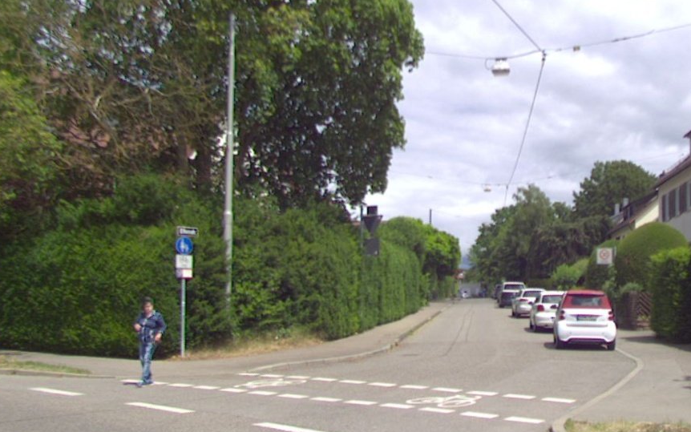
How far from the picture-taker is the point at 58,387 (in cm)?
1464

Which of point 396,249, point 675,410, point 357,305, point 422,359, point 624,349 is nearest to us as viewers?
point 675,410

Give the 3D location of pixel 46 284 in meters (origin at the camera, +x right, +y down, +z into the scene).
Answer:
(-7.99, 1.86, 22.86)

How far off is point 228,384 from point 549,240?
6598 cm

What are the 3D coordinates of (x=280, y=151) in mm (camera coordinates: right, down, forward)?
(-2138, -2139, 28103)

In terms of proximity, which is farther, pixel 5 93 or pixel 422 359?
pixel 5 93

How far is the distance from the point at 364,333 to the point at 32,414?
56.2ft

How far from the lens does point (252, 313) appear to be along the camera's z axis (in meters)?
21.1

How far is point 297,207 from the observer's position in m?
25.4

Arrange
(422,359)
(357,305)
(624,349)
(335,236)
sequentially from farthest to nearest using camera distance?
(357,305)
(335,236)
(624,349)
(422,359)

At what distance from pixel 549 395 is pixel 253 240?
1115 cm

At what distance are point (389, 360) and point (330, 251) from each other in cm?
587

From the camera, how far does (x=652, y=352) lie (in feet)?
61.6

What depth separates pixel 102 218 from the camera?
72.5 feet

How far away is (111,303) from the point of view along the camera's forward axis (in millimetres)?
20507

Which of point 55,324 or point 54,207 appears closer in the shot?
point 55,324

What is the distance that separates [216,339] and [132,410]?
8.76m

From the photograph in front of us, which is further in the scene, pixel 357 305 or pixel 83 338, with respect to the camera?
pixel 357 305

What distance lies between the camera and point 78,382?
50.7ft

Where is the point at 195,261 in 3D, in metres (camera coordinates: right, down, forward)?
(-3.57, 1.10, 19.99)

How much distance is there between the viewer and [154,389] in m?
14.2

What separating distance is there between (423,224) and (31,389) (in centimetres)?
4704

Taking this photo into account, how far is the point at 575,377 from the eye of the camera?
14.5m
